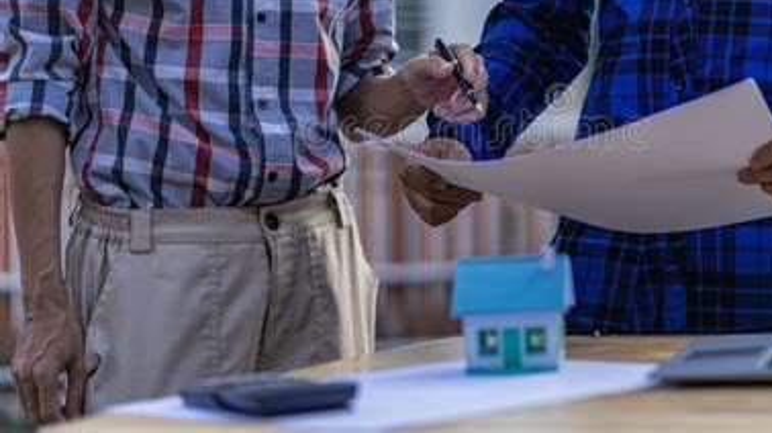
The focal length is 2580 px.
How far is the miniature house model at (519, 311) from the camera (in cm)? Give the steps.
Opposite edges: (512, 256), (512, 374)
True size ≈ 10.3 cm
Apparent size = 374 - 256 = 118 px
Depth = focal length · true size / apparent size = 2580 · 10.3 / 118 = 225.2 cm
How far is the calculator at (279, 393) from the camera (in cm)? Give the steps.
Opposite edges: (180, 396), (354, 396)
True size ≈ 13.9 cm
Apparent size = 354 - 180 = 174 px
Depth = focal length · true size / apparent size = 2580 · 13.9 / 174 = 206.1 cm
